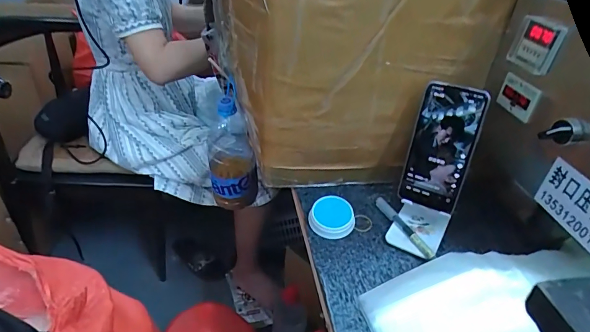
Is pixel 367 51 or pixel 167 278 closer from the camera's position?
pixel 367 51

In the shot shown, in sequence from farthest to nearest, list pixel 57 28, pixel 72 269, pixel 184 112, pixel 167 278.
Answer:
pixel 57 28
pixel 167 278
pixel 184 112
pixel 72 269

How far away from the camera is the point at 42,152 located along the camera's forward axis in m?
1.056

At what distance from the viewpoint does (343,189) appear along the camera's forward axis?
23.68 inches

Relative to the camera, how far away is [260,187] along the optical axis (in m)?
1.014

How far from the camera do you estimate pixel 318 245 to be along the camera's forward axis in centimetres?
50.3

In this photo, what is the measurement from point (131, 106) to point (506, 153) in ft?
2.841

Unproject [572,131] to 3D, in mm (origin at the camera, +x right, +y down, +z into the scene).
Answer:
(281, -35, 382)

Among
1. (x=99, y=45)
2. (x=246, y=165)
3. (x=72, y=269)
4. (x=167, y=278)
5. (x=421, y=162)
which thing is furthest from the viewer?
(x=167, y=278)

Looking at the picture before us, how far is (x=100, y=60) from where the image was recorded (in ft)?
3.236

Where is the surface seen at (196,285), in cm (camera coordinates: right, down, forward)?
(-33.2, 40.5, 128.0)

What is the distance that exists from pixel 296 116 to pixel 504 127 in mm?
285

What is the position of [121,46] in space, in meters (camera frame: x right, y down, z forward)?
(-0.424, -0.292, 0.922)

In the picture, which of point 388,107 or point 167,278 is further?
point 167,278

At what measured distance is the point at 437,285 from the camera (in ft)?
1.371

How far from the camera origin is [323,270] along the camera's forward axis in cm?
46.5

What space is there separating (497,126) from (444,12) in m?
0.175

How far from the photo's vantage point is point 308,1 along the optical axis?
1.458ft

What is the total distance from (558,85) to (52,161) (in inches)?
44.80

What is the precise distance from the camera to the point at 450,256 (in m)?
0.439

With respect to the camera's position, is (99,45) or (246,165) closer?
(246,165)

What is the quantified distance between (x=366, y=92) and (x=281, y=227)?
84.5cm

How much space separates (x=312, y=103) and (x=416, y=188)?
0.182 meters
